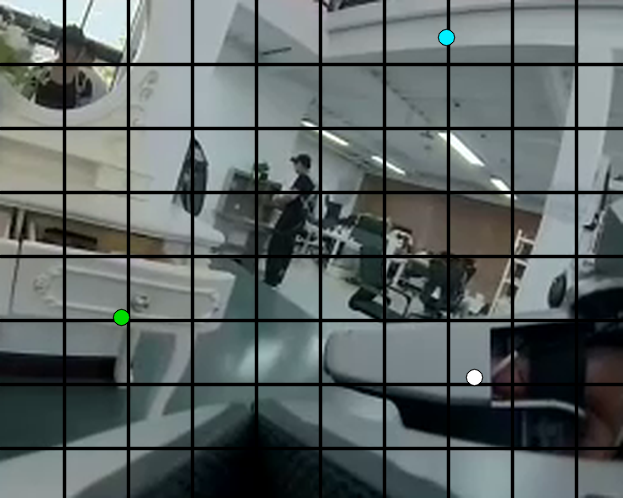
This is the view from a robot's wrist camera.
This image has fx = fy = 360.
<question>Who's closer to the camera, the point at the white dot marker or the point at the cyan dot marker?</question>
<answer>The point at the white dot marker.</answer>
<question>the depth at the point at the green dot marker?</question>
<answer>542 mm.</answer>
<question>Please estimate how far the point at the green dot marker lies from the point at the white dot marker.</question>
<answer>564 mm.</answer>
